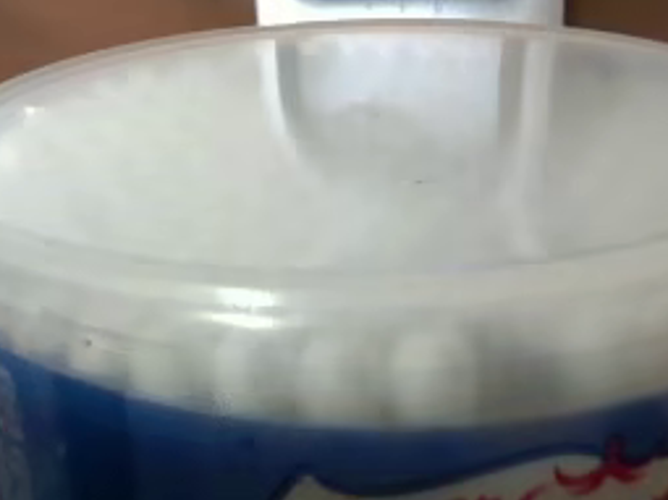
depth diff the spot at (x=585, y=6) - the spot at (x=480, y=1) - 6.0 centimeters
depth to the spot at (x=231, y=24) - 32.0 centimeters
the spot at (x=637, y=3) z distance from camera - 27.8 centimeters
distance from camera to the spot at (x=148, y=464) - 5.4 centimeters
measured depth of the spot at (x=305, y=19) - 23.9 centimeters
depth to the spot at (x=525, y=11) - 22.2 centimeters
